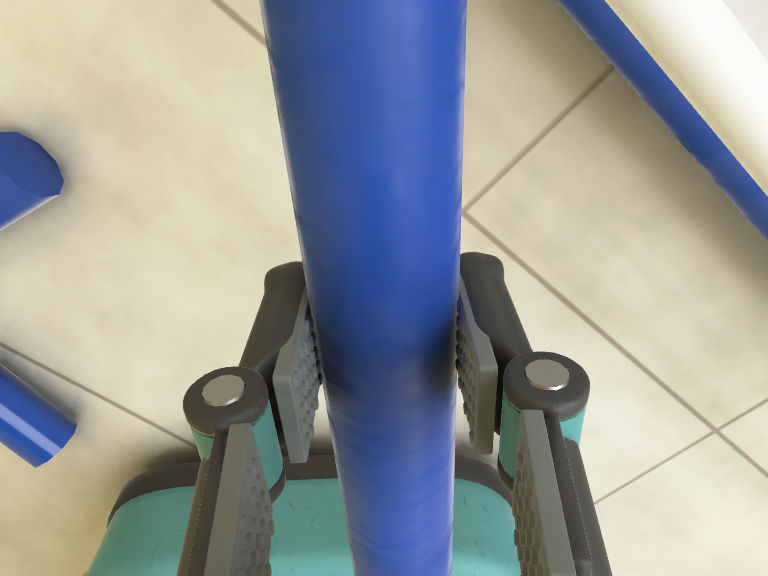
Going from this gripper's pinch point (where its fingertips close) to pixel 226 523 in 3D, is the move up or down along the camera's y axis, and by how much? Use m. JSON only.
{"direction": "down", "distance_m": 0.023}

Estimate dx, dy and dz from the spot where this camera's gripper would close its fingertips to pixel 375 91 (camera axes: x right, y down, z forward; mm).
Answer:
(-2, -40, -51)

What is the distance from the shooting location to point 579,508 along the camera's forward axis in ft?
0.260

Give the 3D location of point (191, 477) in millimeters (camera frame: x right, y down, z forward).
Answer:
(-179, 176, 526)

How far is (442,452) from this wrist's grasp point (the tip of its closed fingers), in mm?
35

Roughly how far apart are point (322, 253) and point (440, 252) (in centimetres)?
2.2

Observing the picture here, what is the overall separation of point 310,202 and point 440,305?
34mm

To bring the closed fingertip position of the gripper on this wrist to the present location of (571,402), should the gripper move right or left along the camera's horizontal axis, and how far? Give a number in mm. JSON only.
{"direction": "right", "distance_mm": 31}

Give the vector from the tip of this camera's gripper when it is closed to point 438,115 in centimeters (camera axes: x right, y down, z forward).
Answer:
(0.8, -3.8, -4.4)

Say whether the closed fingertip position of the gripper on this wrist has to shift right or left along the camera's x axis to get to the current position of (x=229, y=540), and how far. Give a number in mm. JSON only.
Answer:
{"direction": "left", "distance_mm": 22}

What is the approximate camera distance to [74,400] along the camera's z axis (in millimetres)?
539

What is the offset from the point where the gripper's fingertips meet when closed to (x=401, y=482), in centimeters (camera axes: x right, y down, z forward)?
(0.4, 3.8, 0.5)

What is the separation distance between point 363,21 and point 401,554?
0.457 ft

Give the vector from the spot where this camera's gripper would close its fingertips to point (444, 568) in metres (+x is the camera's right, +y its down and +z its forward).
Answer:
(0.018, 0.077, 0.040)

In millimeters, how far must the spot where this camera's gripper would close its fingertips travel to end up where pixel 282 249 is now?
330

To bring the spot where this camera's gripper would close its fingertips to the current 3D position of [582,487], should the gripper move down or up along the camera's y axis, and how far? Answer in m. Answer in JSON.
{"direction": "down", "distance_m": 0.021}

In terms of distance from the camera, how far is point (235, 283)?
0.470 meters

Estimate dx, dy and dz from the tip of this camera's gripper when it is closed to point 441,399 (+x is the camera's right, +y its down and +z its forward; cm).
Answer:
(1.3, 1.6, -0.5)

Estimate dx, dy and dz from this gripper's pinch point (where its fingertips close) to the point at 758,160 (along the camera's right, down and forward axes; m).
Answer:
(0.170, -0.068, 0.122)

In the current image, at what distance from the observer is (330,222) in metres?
0.101
